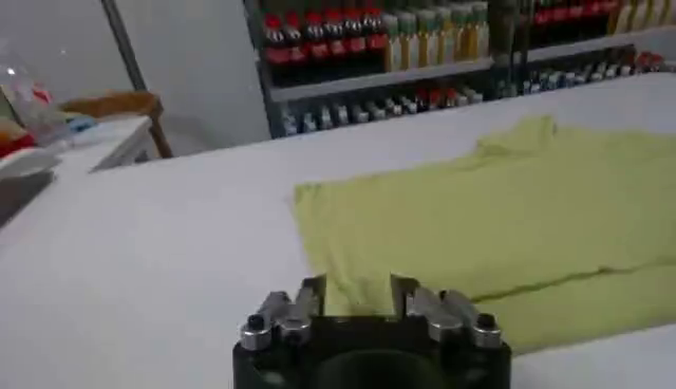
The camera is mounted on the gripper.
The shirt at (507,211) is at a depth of 37.6 cm.
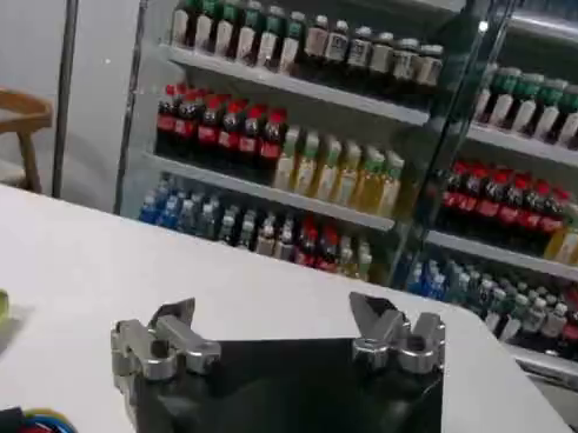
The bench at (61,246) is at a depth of 48.1 cm.
